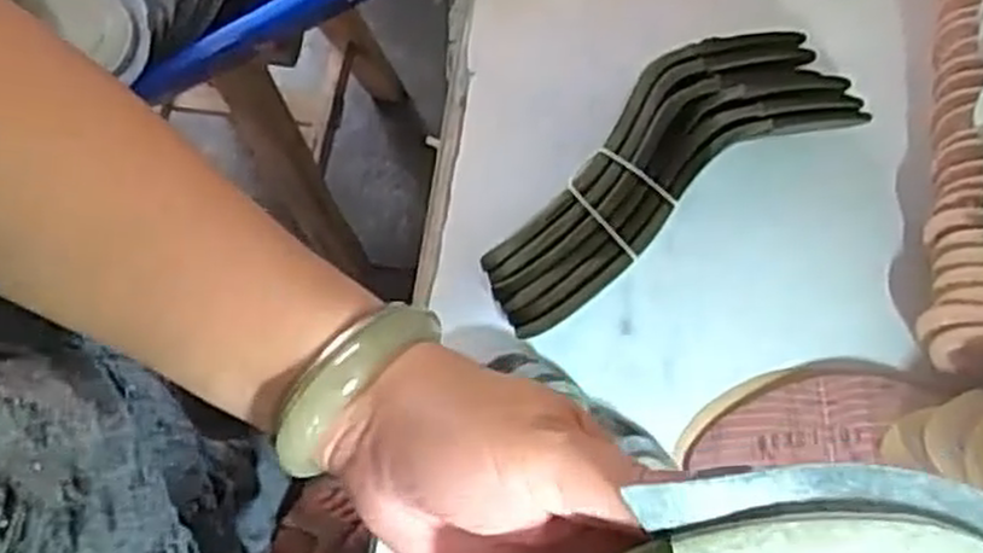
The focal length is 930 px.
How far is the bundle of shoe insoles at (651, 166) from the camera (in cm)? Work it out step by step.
Endpoints: (482, 269), (815, 53)
Actual size ≈ 22.4 cm
Size in the image = √((815 - 482)² + (269 - 53)²) = 397 px
Distance = focal length × actual size / size in the image = 930 × 22.4 / 397 = 52.5 cm
